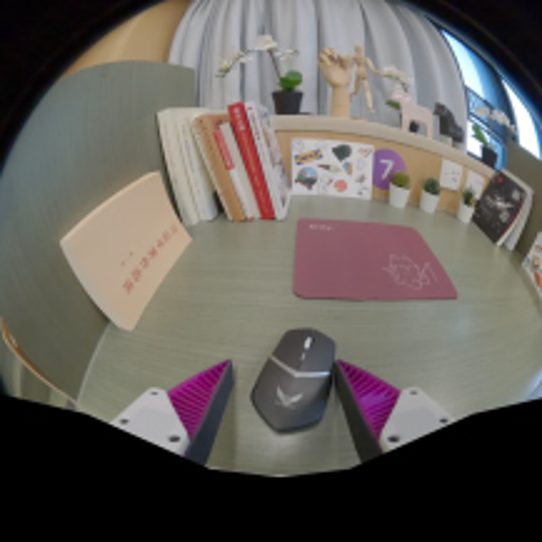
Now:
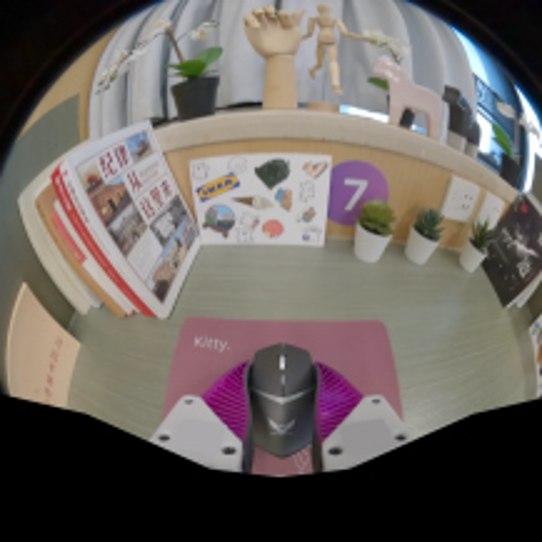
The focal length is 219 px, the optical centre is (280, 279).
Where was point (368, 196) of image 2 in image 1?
[394, 170]
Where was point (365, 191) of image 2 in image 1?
[393, 167]
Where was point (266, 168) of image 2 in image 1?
[338, 148]
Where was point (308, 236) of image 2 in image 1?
[361, 192]
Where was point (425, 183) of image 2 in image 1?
[426, 164]
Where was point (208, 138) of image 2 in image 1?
[306, 127]
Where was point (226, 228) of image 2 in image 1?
[310, 183]
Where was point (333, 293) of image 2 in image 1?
[383, 216]
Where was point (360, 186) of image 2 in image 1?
[390, 164]
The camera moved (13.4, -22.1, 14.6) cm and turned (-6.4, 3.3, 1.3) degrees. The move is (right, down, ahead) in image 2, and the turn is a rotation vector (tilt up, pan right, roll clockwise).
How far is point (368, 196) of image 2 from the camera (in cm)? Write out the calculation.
In image 1: (394, 170)
Lens distortion: too large to triangulate
Estimated depth ≈ 31.7 cm
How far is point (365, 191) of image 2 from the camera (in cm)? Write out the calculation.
In image 1: (393, 167)
Lens distortion: too large to triangulate
Estimated depth ≈ 31.0 cm
